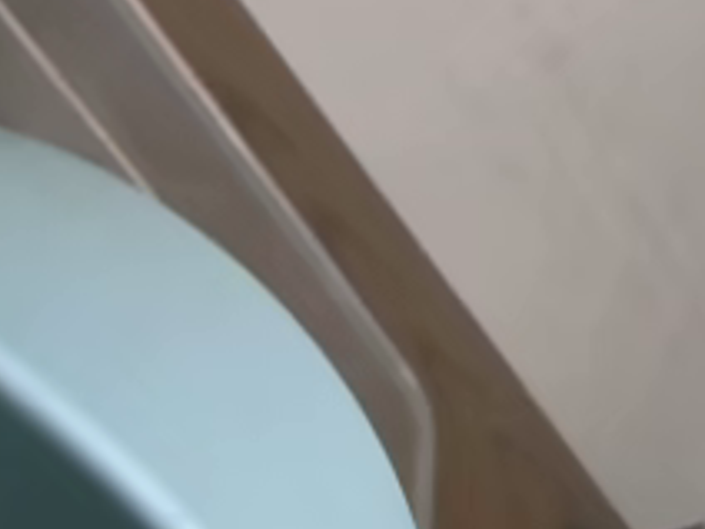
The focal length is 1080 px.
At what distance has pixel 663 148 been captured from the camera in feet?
2.254

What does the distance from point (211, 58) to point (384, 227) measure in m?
0.173

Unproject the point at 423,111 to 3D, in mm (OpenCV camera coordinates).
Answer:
(47, -97, 683)

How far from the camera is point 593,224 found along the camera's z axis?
0.722 metres

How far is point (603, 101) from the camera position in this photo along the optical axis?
26.42 inches

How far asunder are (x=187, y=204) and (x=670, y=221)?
46.6 centimetres

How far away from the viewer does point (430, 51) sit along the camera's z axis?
0.659 m

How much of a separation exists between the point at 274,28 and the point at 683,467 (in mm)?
473

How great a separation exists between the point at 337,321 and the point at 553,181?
1.273 ft

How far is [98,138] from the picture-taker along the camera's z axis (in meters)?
0.326

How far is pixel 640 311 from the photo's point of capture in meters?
0.762

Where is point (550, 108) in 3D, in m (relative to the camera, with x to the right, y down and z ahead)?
(0.126, -0.099, 0.676)

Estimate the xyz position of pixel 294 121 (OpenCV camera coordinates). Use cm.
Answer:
(-3.3, -8.5, 64.5)

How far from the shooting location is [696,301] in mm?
754

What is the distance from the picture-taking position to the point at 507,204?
0.718 meters

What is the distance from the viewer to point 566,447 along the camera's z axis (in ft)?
2.726
